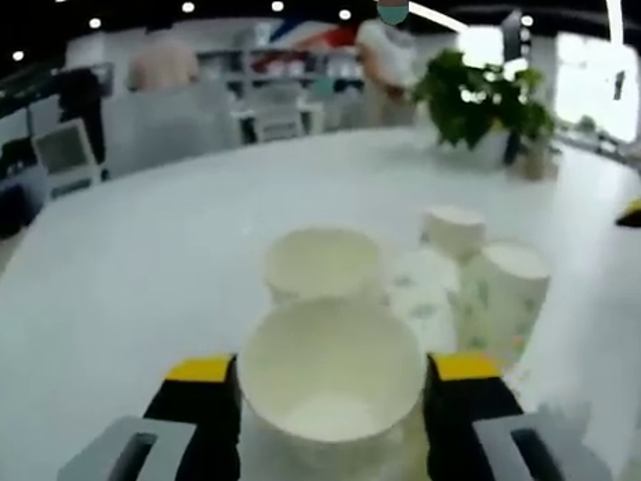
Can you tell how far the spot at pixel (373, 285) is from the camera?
The spot at pixel (373, 285) sits about 16.6 cm away.
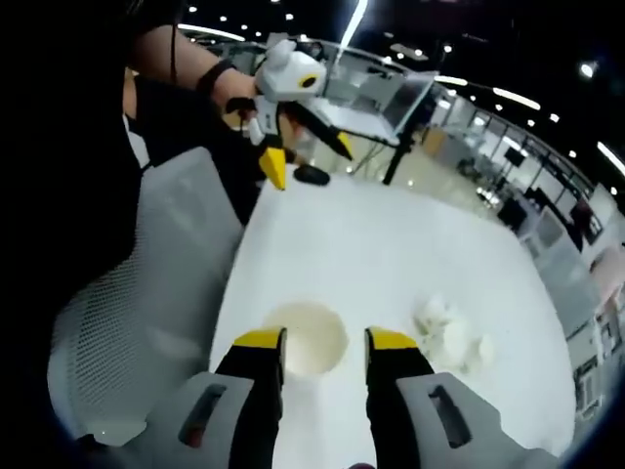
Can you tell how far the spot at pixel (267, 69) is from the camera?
The spot at pixel (267, 69) sits about 19.3 cm away.
